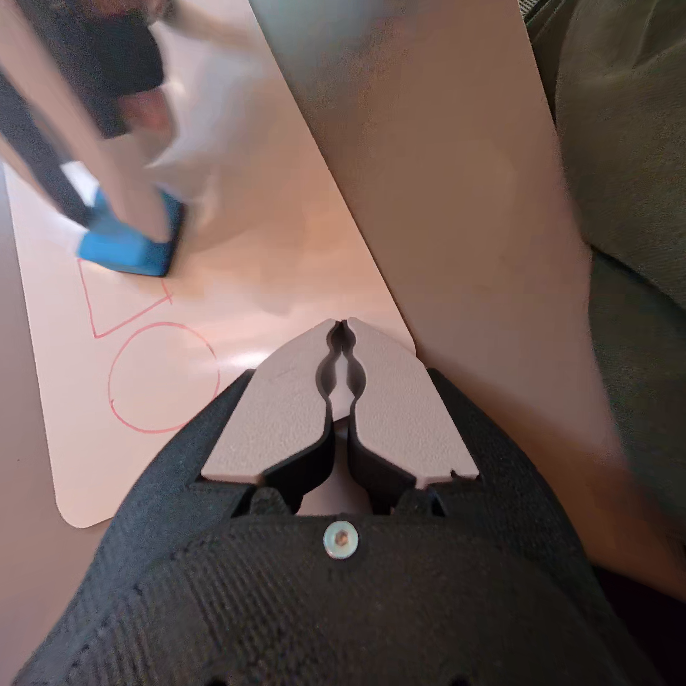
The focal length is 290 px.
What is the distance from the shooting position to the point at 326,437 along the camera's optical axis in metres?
0.072

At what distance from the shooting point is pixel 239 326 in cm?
16.3

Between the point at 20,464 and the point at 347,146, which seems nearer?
the point at 347,146

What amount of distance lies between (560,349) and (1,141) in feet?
0.899

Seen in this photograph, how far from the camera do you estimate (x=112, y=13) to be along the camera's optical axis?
108 millimetres

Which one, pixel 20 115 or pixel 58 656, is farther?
pixel 20 115

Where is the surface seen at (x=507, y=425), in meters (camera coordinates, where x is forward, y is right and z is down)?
(0.126, 0.072, 0.036)

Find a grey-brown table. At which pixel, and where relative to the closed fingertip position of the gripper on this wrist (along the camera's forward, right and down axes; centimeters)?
[464, 185], offset (0.1, 6.2, -7.0)

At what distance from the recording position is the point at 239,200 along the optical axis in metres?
0.175

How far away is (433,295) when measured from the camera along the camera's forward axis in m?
0.141

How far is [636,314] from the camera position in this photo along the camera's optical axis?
10.8 cm

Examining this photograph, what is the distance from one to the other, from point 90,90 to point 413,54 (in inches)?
6.28

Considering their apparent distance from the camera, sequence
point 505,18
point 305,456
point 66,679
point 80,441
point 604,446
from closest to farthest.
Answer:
point 66,679 < point 305,456 < point 604,446 < point 505,18 < point 80,441

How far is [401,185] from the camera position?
153mm

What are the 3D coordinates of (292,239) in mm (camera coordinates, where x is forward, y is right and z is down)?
(163, -29, -59)

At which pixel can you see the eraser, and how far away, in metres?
(126, 247), 0.162 metres

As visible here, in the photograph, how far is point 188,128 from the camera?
0.193 m

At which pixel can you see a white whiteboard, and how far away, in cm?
(259, 230), 16.9 cm

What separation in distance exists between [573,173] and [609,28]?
0.061 meters

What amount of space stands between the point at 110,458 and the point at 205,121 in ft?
0.725
